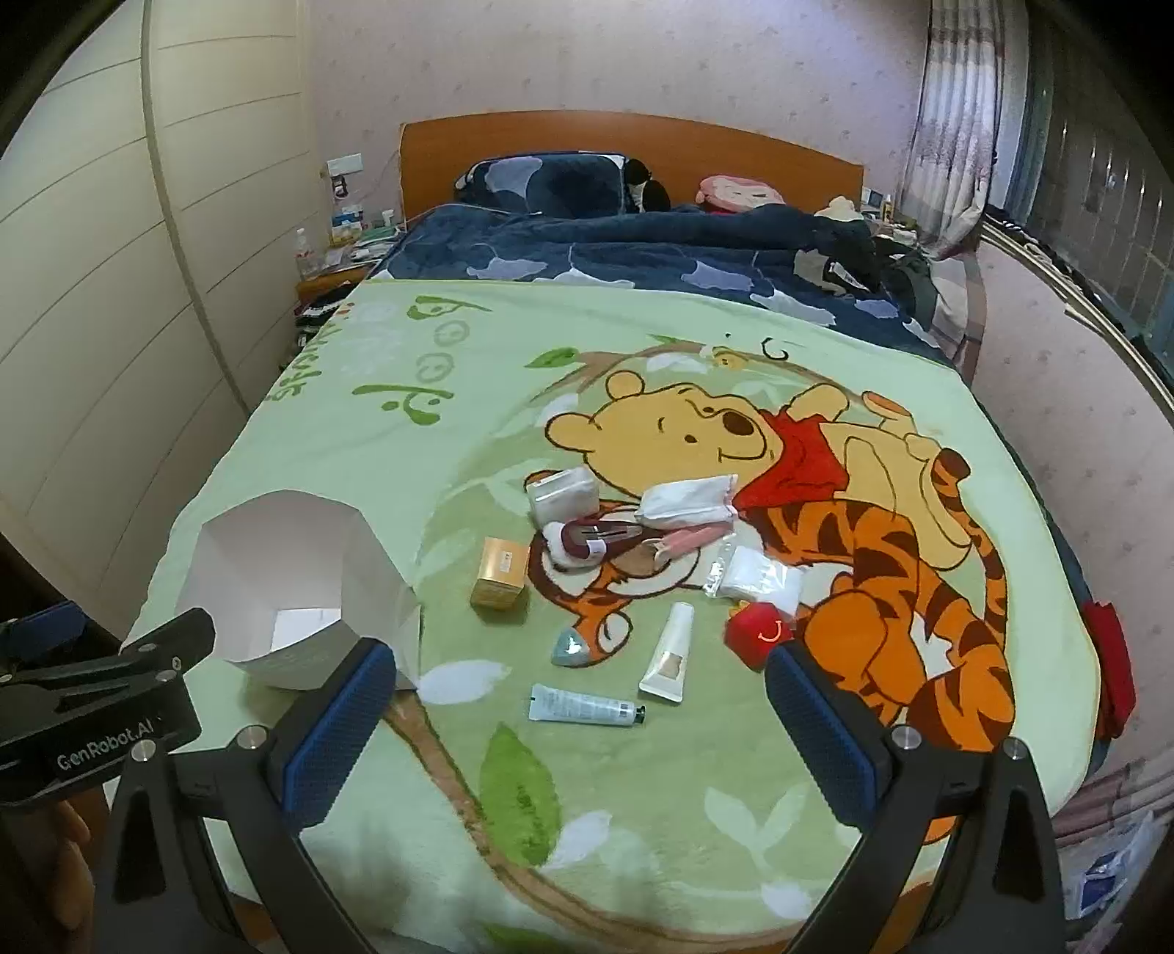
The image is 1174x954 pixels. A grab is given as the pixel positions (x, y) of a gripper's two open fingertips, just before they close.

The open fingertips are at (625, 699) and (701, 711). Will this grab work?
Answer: No

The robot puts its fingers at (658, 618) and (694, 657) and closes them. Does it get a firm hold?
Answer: Yes

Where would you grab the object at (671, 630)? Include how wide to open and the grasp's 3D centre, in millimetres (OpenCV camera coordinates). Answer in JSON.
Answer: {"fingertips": [[643, 647], [695, 657]], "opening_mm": 56, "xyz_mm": [96, 151, 445]}

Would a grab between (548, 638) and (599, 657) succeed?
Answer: Yes

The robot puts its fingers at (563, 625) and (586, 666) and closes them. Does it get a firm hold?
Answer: Yes

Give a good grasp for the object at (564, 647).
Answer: [[571, 671], [573, 622]]

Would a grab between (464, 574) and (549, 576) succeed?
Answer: Yes

